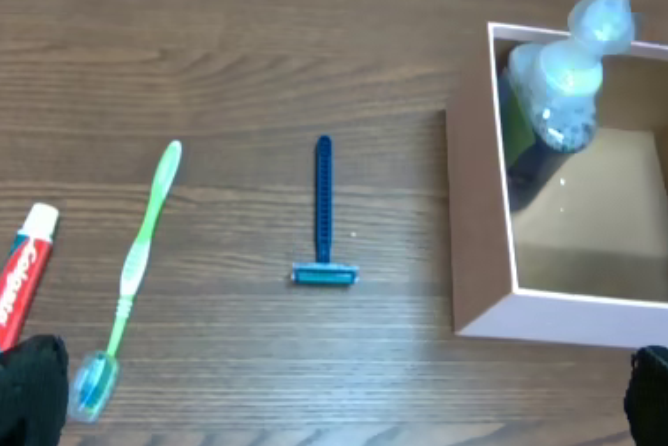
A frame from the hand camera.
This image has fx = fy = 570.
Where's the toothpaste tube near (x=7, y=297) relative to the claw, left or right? For the toothpaste tube near (x=7, y=297), it's left.
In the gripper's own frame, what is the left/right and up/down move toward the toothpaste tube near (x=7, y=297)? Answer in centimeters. The gripper should go 20 centimeters left and 15 centimeters down.
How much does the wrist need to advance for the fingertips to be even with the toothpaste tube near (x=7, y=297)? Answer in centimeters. 20 centimeters or so.
